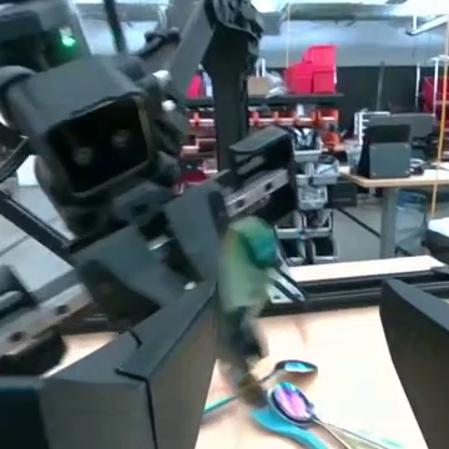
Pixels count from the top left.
The distance from the gripper fingertips to the loose utensils at (288, 402) is what in centimeters? Digits only.

32.3

